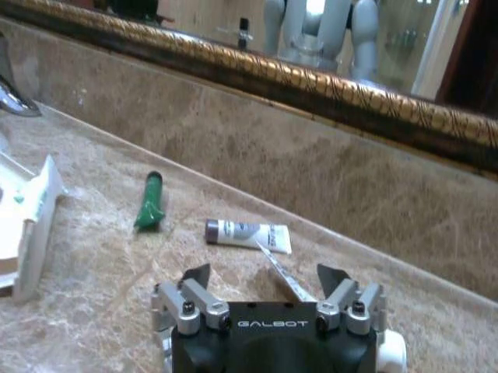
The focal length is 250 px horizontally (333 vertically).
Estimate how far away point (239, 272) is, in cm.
28.5
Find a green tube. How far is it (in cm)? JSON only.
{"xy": [149, 201], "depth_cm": 31.8}
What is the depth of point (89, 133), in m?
0.523
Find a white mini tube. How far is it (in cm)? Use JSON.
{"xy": [247, 234], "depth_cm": 32.0}
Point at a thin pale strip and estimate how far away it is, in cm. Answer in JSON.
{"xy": [287, 278], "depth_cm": 28.1}
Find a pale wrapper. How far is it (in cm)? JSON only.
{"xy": [32, 227], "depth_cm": 19.5}
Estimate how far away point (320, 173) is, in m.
0.408
